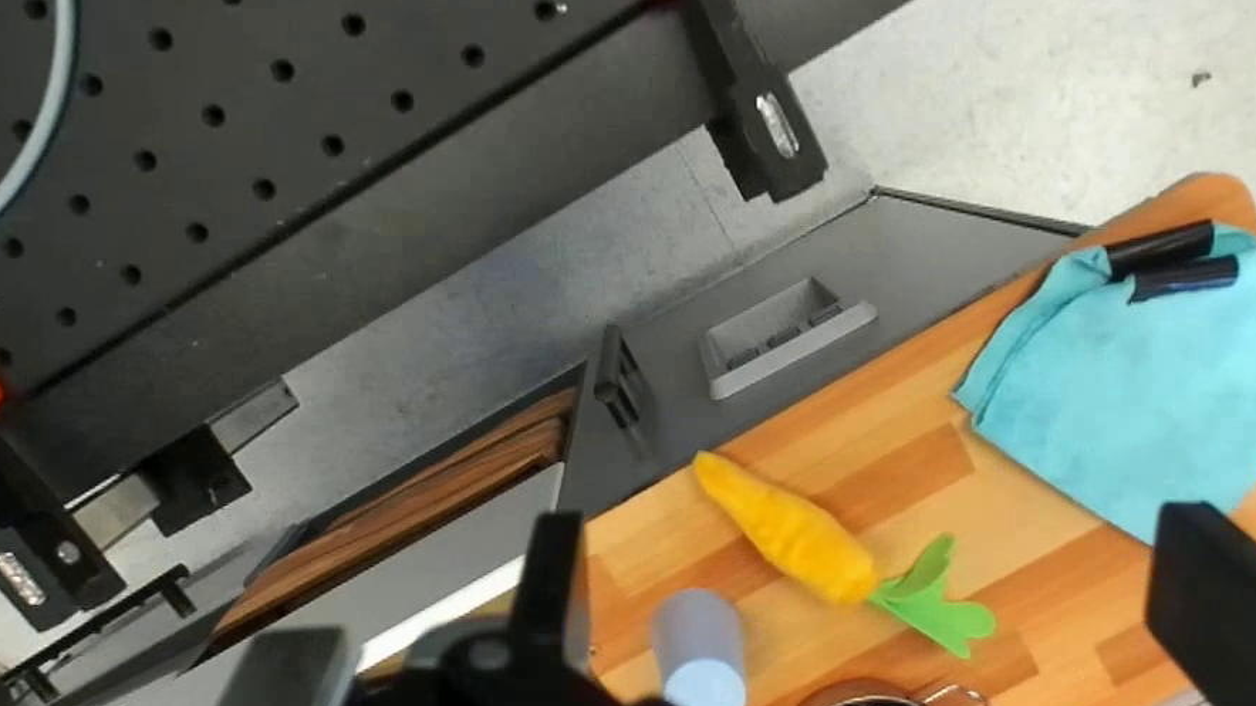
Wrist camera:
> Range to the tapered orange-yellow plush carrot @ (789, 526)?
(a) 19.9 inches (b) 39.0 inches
(a) 19.9 inches
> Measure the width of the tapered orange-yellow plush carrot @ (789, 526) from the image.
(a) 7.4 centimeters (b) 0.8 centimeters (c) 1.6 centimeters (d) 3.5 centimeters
(d) 3.5 centimeters
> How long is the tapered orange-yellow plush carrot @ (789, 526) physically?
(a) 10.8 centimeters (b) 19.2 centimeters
(a) 10.8 centimeters
